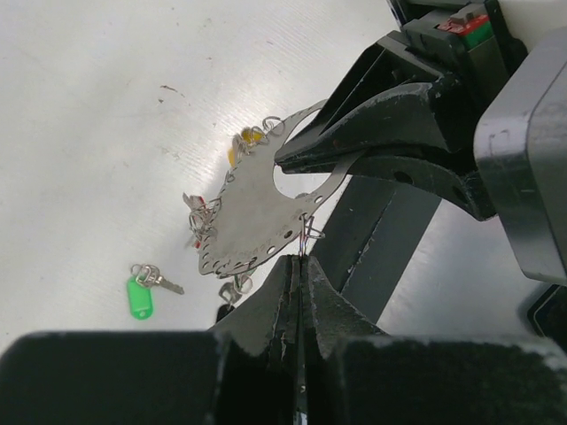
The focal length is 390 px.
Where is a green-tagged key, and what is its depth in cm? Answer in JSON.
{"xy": [139, 294], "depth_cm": 41.2}
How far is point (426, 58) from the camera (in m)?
0.126
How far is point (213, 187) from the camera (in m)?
0.433
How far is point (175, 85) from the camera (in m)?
0.416
